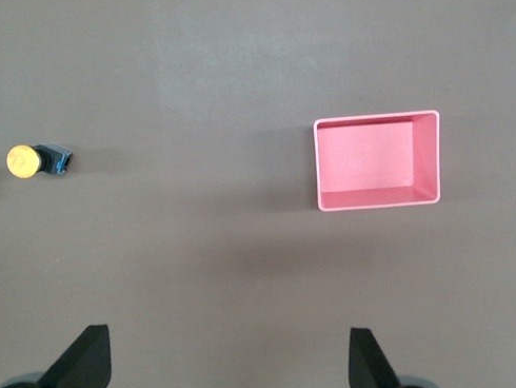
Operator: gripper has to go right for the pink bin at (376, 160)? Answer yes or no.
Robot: Yes.
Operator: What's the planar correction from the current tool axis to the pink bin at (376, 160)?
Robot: Right 16.8 cm; up 5.3 cm.
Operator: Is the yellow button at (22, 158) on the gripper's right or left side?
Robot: left
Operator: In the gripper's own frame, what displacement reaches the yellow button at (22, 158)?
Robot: Left 26.8 cm; up 5.9 cm; forward 32.6 cm.
